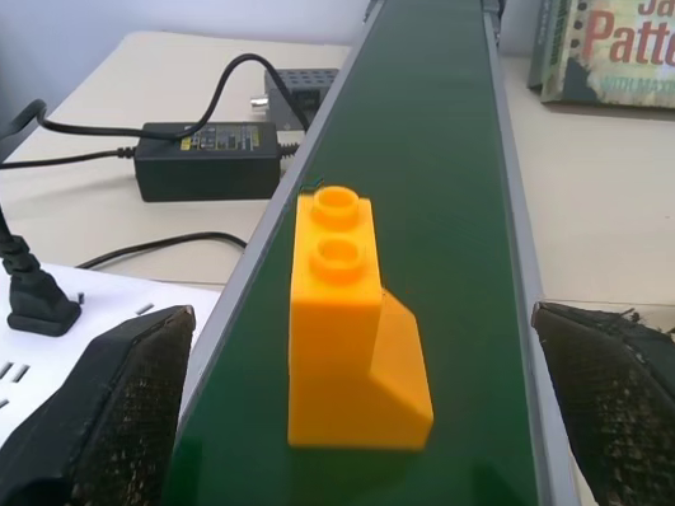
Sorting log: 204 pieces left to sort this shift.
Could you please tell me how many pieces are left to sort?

204 pieces

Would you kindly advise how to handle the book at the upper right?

Gently, without bending its cover

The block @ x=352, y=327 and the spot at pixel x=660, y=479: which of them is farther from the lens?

the block @ x=352, y=327

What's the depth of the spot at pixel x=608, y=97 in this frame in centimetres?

44.6 cm

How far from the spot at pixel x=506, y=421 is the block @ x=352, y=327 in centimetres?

5.5 cm

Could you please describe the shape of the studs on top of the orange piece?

Round, like short cylinders

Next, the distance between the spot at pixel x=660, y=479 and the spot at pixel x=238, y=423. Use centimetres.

8.4 cm

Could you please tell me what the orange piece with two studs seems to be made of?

Plastic

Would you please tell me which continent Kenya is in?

Kenya is in Africa.

